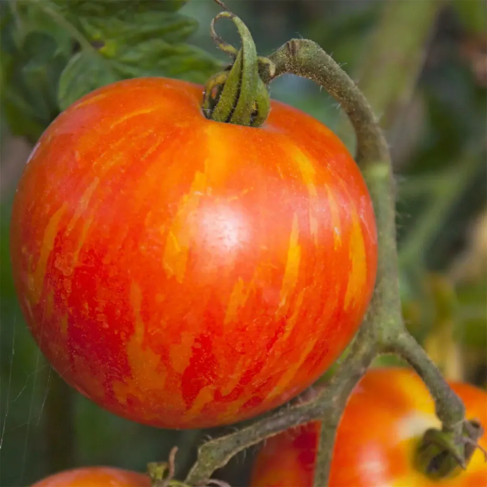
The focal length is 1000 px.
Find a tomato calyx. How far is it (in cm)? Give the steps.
Location: (238, 82)
Endpoints: (235, 15), (238, 124)
Apparent span = √((238 − 235)² + (124 − 15)²) = 109 px
Real span ≈ 2.0 cm
Distance from the camera = focal length × real span / apparent span = 1000 × 2.0 / 109 = 18.3 cm
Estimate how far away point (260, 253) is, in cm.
17.0
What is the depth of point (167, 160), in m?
0.172
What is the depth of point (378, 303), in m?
0.208
